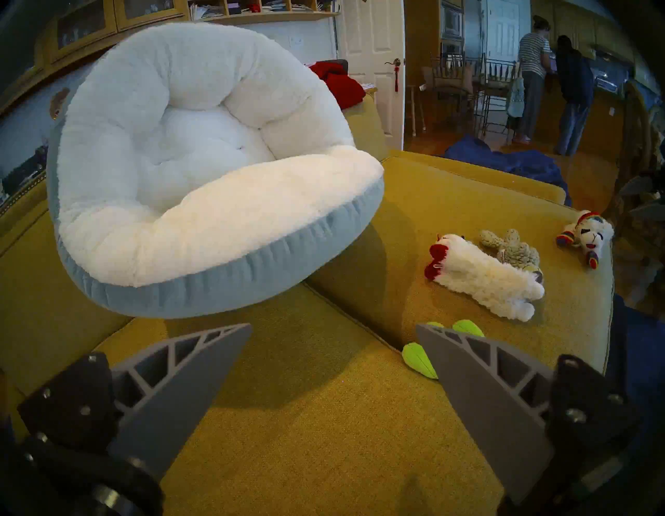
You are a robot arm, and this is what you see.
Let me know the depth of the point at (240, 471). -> 21.8 centimetres
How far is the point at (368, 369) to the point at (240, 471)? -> 17.6 centimetres
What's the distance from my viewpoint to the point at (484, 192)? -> 58.9 centimetres
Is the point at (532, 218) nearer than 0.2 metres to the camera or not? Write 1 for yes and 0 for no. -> 0
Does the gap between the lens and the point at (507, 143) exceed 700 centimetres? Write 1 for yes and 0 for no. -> 0
